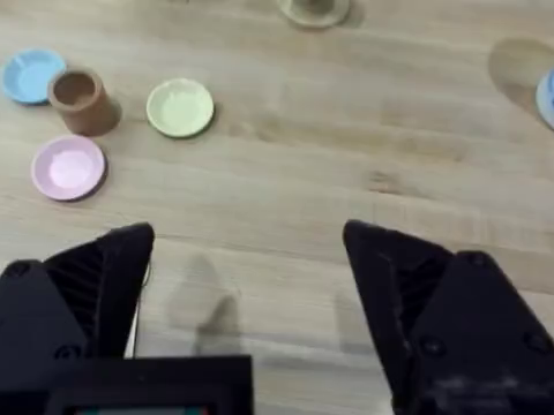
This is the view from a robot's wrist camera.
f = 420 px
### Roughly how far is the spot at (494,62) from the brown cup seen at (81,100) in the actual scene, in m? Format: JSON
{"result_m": 0.531}

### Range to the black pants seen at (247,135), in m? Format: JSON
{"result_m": null}

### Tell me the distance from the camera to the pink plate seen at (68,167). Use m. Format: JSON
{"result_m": 0.459}

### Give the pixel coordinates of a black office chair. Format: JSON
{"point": null}

